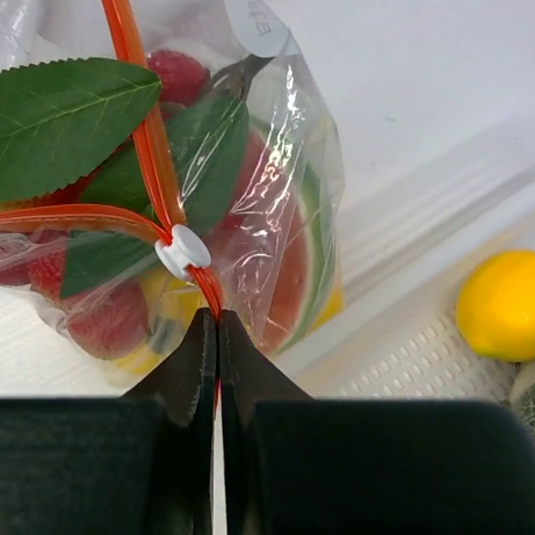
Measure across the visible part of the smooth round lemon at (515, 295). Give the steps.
Real size: about 7.5 cm
Opposite edges: (515, 251), (515, 361)
Size in pixels = 361 - 251 = 110 px
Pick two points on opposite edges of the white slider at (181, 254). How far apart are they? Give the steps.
Real size: about 1.3 cm
Opposite edges: (166, 268), (200, 239)
Size in pixels = sqrt((200 - 166)^2 + (268 - 239)^2) = 45 px
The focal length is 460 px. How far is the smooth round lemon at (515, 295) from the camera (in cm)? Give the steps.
Distance = focal length * real size / size in pixels = 460 * 7.5 / 110 = 31.4 cm
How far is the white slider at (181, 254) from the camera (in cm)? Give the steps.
Distance = focal length * real size / size in pixels = 460 * 1.3 / 45 = 13.3 cm
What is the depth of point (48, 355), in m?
0.31
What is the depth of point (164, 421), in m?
0.04
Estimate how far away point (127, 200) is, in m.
0.14
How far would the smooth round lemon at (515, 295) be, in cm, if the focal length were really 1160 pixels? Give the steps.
Distance = focal length * real size / size in pixels = 1160 * 7.5 / 110 = 79.1 cm
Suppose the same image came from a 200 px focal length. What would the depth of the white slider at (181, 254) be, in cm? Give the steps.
Distance = focal length * real size / size in pixels = 200 * 1.3 / 45 = 5.8 cm
